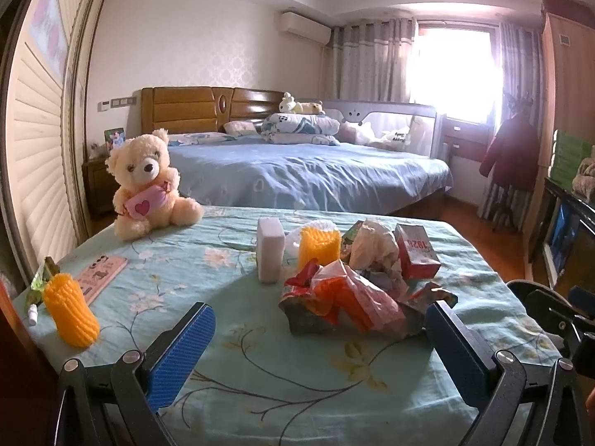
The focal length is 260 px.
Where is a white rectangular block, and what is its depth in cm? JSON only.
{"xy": [271, 254], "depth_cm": 31.8}
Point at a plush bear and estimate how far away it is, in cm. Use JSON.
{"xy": [149, 182], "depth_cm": 40.4}
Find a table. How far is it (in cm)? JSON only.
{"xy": [290, 392], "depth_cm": 19.0}
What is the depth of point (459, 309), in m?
0.294
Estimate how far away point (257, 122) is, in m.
2.728
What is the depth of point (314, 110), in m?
2.029
